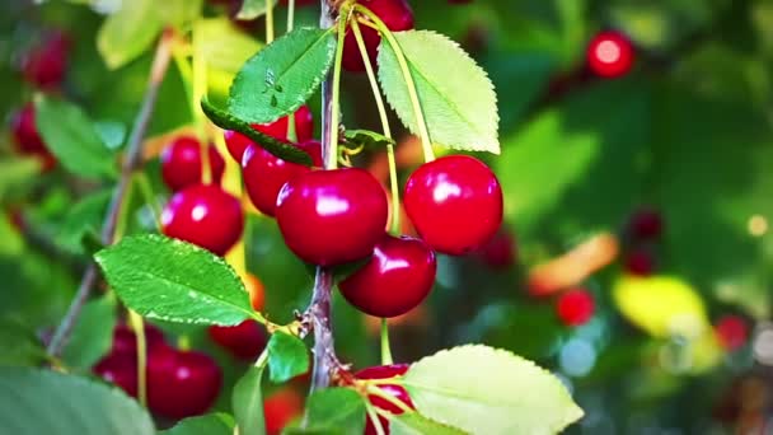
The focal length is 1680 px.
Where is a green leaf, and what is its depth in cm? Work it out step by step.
Location: (174, 281)
Edges: (95, 255), (253, 313)
Apparent size = √((253 − 95)² + (313 − 255)²) = 168 px
Actual size ≈ 3.2 cm
Depth = focal length × actual size / apparent size = 1680 × 3.2 / 168 = 32.0 cm
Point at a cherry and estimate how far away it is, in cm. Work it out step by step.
Location: (332, 215)
Edges: (277, 221), (385, 209)
Apparent size = √((385 − 277)² + (221 − 209)²) = 109 px
Actual size ≈ 2.1 cm
Depth = focal length × actual size / apparent size = 1680 × 2.1 / 109 = 32.4 cm
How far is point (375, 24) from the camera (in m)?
0.34
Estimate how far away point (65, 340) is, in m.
0.45
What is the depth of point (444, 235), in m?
0.34
